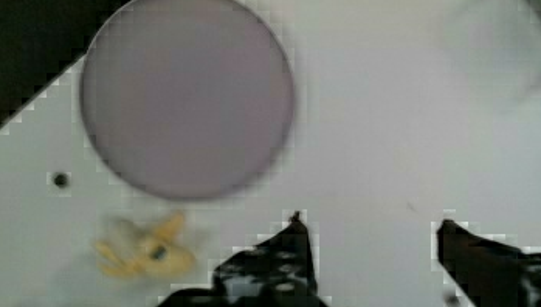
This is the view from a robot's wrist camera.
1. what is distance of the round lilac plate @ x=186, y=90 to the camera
The round lilac plate @ x=186, y=90 sits about 52.1 cm away.
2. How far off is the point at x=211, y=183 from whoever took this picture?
Depth: 52.8 cm.
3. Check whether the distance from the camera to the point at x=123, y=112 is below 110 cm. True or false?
true
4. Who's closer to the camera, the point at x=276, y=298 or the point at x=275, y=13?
The point at x=276, y=298 is closest.
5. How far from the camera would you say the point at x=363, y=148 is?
Looks like 53.6 cm.
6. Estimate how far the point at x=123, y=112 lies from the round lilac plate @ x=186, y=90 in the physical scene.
Around 7.3 cm, point to point.
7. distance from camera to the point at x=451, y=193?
Maybe 53.2 cm.
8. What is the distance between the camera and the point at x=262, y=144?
Its depth is about 53.1 cm.
